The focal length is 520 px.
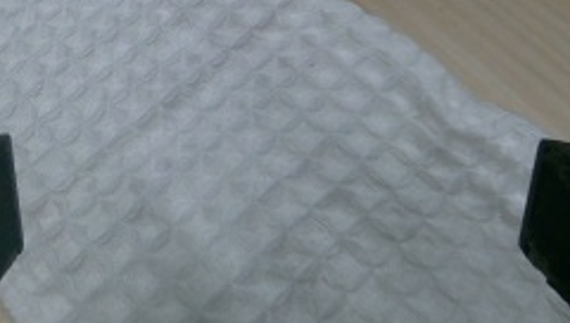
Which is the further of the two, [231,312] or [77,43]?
[77,43]

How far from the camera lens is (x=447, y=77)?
0.569 feet

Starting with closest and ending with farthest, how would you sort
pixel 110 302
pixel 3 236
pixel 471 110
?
1. pixel 3 236
2. pixel 110 302
3. pixel 471 110

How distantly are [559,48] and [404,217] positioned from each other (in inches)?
3.39

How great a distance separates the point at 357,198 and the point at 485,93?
2.32 inches

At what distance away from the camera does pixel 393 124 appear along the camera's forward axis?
17.5cm

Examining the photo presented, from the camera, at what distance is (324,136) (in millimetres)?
172

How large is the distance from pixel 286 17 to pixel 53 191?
10.1 cm

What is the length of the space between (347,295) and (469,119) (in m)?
0.07

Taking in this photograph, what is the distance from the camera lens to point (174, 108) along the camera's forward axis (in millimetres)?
171

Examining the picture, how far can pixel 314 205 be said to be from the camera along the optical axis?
0.16 m

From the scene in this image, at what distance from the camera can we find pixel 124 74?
0.574 feet

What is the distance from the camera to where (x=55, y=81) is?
0.17 m

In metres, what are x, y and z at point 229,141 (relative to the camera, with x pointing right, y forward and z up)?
(-0.019, 0.169, 0.007)

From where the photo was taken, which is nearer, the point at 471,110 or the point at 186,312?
the point at 186,312

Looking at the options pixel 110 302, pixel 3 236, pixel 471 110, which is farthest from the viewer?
pixel 471 110

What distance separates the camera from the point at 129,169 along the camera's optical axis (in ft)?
0.53

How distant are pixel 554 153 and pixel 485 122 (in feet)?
0.29

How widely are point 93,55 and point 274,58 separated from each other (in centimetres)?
6.5

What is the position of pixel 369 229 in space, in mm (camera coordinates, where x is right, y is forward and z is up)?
(24, 159, -20)

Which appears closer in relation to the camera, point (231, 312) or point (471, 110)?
point (231, 312)

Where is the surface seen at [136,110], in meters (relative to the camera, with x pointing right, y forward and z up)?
(-0.051, 0.170, 0.017)

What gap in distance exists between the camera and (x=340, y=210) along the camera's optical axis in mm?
163
